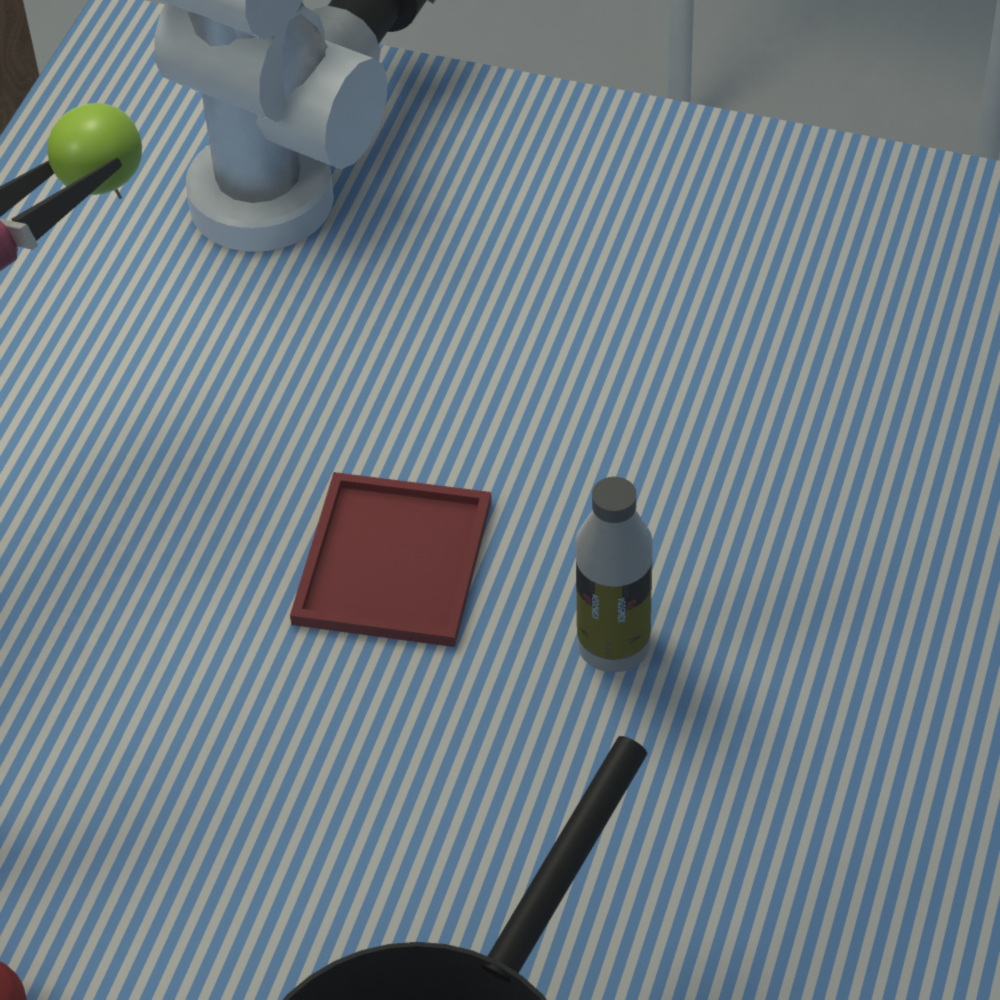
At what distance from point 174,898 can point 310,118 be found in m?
0.637

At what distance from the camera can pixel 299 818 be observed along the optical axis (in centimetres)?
175.8

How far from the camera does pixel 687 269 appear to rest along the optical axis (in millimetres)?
2086

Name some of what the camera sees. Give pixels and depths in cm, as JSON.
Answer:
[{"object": "tray", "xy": [392, 559], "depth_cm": 189.8}]

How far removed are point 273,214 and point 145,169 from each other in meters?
0.156

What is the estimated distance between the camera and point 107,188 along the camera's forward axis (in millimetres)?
1779

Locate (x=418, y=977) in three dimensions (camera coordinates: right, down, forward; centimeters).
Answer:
(-5.0, 29.5, 158.7)

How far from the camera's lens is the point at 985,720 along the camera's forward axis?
1.792m

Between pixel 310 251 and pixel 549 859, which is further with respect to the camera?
pixel 310 251

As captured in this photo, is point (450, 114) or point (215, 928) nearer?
point (215, 928)

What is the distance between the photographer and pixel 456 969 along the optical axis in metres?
1.573

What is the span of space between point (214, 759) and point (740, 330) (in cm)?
56.0

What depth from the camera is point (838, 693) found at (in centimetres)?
181.1

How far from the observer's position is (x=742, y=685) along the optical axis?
1.818 metres

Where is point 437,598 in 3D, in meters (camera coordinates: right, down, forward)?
(-0.046, 0.072, 1.873)

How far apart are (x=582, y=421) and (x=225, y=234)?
34.9 cm

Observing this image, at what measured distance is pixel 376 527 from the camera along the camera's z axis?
1.918 m

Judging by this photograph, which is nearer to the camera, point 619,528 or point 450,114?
point 619,528
